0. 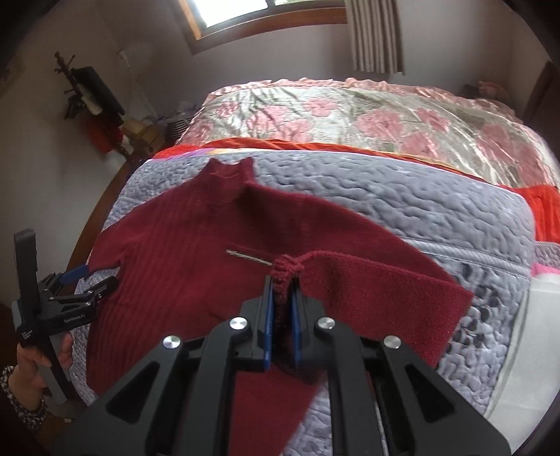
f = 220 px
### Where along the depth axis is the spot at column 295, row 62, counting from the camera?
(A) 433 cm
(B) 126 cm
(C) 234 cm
B

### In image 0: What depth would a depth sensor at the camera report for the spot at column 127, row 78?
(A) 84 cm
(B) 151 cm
B

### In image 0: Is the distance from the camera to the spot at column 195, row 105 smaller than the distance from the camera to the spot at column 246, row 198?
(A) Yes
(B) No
B

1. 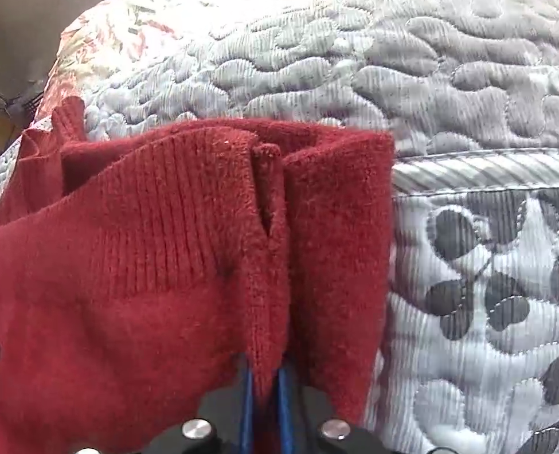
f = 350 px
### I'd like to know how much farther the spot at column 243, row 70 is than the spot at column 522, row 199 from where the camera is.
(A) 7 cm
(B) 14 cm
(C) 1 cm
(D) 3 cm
A

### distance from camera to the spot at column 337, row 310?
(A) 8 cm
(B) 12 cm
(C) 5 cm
B

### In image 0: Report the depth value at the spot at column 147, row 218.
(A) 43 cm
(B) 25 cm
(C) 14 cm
A

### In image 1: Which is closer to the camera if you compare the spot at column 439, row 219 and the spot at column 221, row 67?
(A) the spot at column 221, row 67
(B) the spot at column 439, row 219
B

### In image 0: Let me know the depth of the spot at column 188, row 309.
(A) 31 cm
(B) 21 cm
A

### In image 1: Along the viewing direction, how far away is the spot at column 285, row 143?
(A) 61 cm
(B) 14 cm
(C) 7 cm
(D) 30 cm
B

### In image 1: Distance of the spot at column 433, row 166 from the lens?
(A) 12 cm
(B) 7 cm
A

